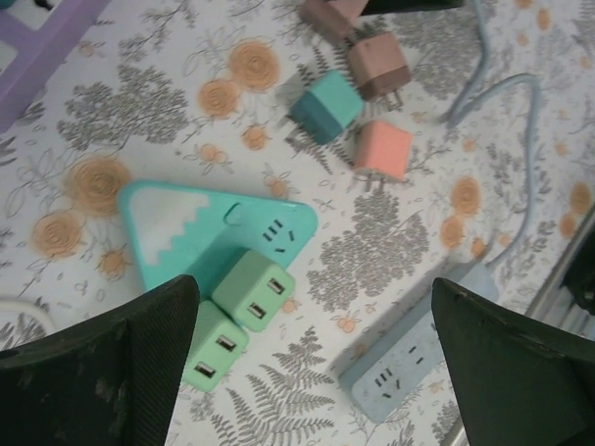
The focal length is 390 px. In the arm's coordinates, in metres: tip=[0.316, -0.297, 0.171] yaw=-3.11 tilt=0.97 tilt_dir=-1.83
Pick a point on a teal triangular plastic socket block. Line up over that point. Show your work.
Teal triangular plastic socket block: pixel (265, 221)
Where the gripper would land: (262, 274)
Error right in the image ≈ 0.013 m
Error up in the image ≈ 0.035 m
Image right, in the arm's axes = (cos(yaw), sin(yaw)) = (cos(-3.11), sin(-3.11)) = (-1.000, -0.032)
Image up, in the arm's axes = (-sin(yaw), cos(yaw)) = (0.032, -1.000)
Move = error right × image right + error up × image up = 0.013 × (-1.000, -0.032) + 0.035 × (0.032, -1.000) = (-0.012, -0.035) m
New position = tip + move = (0.316, -0.297) + (-0.012, -0.035) = (0.304, -0.332) m
Distance to move = √((-0.012)² + (-0.035)²) = 0.037 m
Lined up before the move (within 0.02 m)? 0.037 ≥ 0.02, so no
